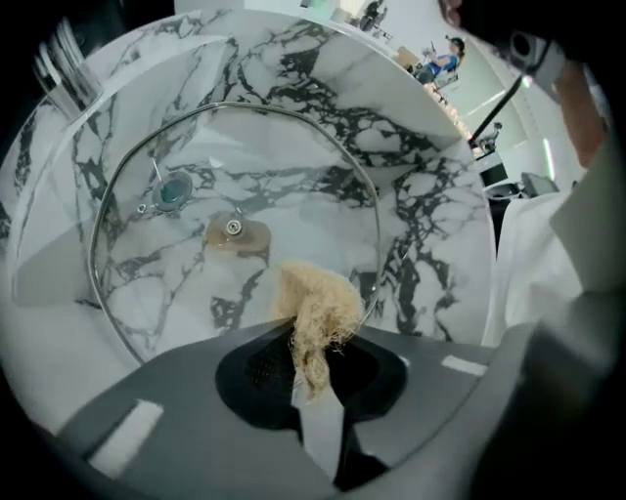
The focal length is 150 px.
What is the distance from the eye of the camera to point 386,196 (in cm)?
22.1

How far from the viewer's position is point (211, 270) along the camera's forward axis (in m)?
0.154

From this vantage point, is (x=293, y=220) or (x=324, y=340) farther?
(x=293, y=220)

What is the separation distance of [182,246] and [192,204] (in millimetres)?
55

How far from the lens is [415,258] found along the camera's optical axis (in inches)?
4.79

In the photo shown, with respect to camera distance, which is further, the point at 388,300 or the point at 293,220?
the point at 293,220

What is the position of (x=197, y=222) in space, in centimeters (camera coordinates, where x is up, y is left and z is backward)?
(3.1, 13.8, -15.6)

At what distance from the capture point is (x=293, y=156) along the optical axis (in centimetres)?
20.9

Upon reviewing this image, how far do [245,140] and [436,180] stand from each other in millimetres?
271

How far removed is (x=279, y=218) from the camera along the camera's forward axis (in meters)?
0.190

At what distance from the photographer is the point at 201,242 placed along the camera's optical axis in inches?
6.10

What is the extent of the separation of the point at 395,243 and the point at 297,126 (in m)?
0.238

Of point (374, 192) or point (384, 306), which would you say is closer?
point (384, 306)

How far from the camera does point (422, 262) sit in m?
0.112

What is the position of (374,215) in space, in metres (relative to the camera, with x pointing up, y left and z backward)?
(0.055, -0.112, -0.238)

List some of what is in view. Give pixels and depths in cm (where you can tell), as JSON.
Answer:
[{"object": "tan knob", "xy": [235, 231], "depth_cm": 13.6}, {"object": "drain", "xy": [170, 190]}]

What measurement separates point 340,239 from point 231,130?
25.0 cm

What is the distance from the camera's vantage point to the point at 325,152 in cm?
22.7
